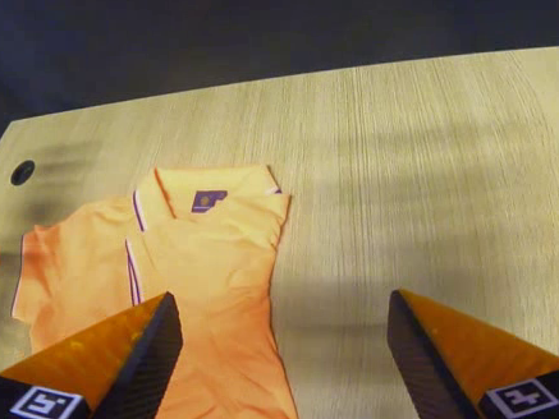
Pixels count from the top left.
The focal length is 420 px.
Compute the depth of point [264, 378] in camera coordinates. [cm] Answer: 33.2 cm
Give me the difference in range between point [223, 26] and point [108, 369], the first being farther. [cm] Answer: 34.4 cm
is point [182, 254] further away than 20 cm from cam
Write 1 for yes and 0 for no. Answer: 1
